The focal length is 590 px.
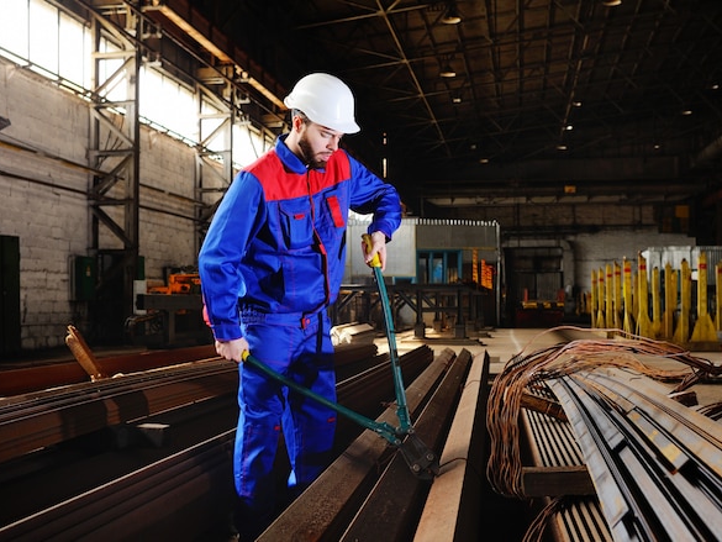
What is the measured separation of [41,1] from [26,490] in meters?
8.46

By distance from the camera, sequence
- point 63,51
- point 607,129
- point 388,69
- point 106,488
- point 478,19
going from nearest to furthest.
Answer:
point 106,488 < point 63,51 < point 478,19 < point 388,69 < point 607,129

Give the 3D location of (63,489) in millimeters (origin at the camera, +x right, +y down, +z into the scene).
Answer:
(-1313, 964, 2587)

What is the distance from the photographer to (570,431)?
10.3 ft

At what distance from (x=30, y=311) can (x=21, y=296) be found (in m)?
0.29

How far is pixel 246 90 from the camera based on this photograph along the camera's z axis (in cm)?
1232

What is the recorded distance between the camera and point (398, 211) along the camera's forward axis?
2577mm

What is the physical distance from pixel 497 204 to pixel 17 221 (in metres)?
17.9

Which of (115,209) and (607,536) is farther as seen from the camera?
(115,209)

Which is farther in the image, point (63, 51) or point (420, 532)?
point (63, 51)

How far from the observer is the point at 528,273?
878 inches

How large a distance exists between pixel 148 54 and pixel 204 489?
964 cm

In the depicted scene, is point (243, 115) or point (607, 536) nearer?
point (607, 536)

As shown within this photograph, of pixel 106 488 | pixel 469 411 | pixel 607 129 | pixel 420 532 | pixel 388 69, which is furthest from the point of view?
pixel 607 129

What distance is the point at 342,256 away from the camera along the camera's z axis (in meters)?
2.41

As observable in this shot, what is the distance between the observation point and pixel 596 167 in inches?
937

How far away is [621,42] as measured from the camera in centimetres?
1529

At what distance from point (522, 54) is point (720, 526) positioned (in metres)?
15.8

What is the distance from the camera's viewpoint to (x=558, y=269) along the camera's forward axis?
22243 millimetres

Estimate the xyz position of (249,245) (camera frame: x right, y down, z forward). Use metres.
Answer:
(-0.41, -0.10, 2.17)

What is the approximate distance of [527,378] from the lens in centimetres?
298

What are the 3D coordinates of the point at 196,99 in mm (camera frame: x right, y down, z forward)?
(-3642, -3805, 13012)

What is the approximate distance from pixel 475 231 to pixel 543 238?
737 centimetres
